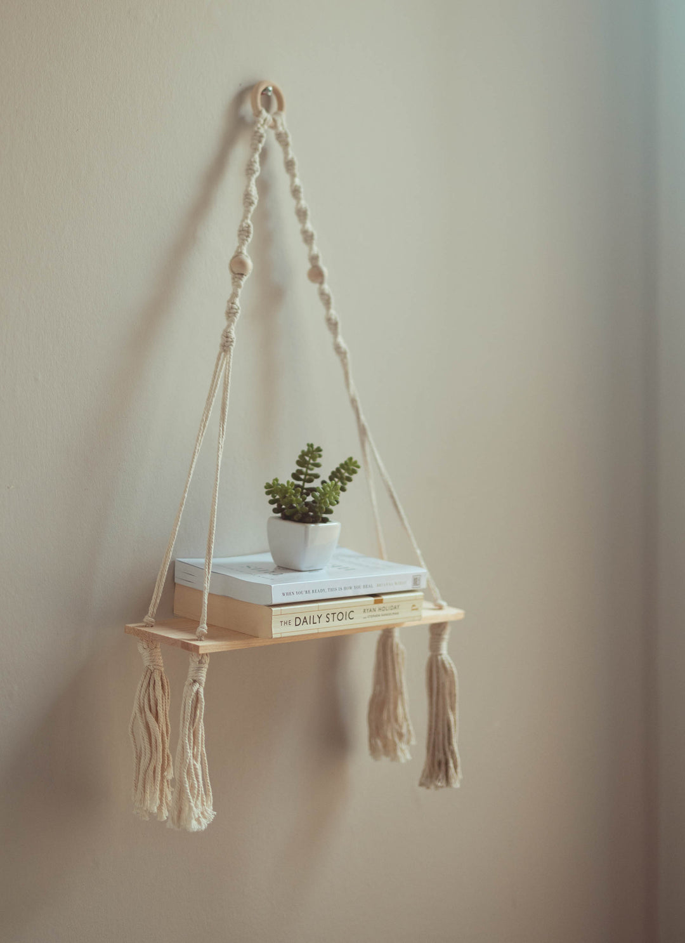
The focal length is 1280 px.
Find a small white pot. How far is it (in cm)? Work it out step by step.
Location: (302, 543)
Endpoints: (269, 540), (337, 545)
Size in the image = sqrt((337 - 269)^2 + (545 - 540)^2) = 68 px
Physical size: about 6.3 cm
Depth = focal length * physical size / size in the image = 1280 * 6.3 / 68 = 118.6 cm
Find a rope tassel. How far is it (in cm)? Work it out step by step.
Location: (192, 756)
Endpoints: (190, 830), (194, 653)
Size in the image = sqrt((194 - 190)^2 + (830 - 653)^2) = 177 px
Physical size: about 15.9 cm
Depth = focal length * physical size / size in the image = 1280 * 15.9 / 177 = 115.0 cm
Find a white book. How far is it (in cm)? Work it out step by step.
Location: (299, 583)
Endpoints: (174, 577), (425, 577)
Size in the image = 425 - 174 = 251 px
Physical size: about 23.3 cm
Depth = focal length * physical size / size in the image = 1280 * 23.3 / 251 = 118.8 cm
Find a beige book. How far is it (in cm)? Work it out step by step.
Location: (298, 613)
Endpoints: (174, 611), (420, 613)
Size in the image = sqrt((420 - 174)^2 + (613 - 611)^2) = 246 px
Physical size: about 22.7 cm
Depth = focal length * physical size / size in the image = 1280 * 22.7 / 246 = 118.1 cm
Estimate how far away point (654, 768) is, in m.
1.619
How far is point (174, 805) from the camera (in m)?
1.140
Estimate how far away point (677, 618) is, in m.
1.596
